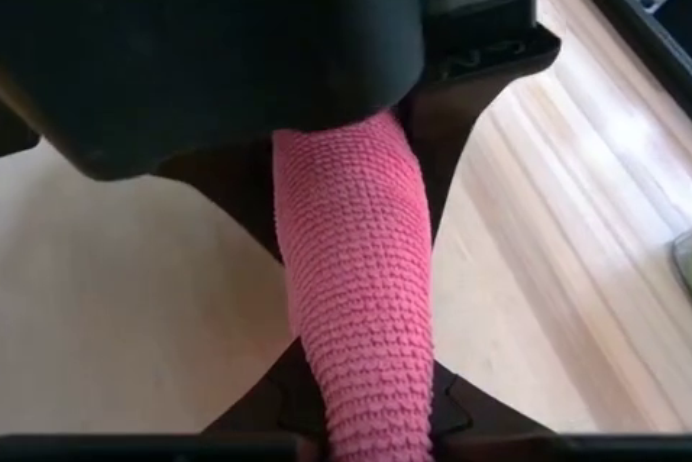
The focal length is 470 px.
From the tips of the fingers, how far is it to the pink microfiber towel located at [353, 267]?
Straight-line range from the fingertips to the pink microfiber towel located at [353, 267]: 1.3 inches.

